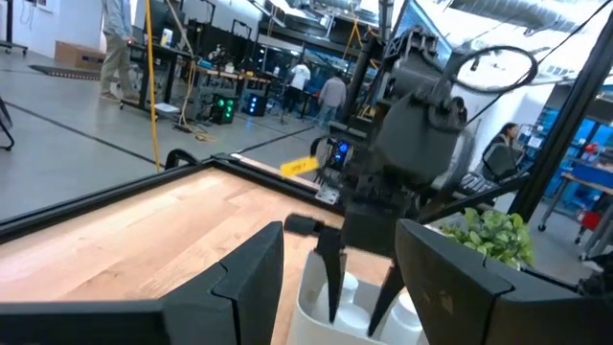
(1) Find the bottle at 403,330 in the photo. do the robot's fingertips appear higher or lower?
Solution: higher
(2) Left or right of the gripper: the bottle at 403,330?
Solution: right
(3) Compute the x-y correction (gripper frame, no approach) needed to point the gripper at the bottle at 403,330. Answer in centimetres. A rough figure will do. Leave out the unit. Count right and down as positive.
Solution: 10, 23
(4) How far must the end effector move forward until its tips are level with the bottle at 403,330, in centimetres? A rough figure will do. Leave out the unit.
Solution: 17
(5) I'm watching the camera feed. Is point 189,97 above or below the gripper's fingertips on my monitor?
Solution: above
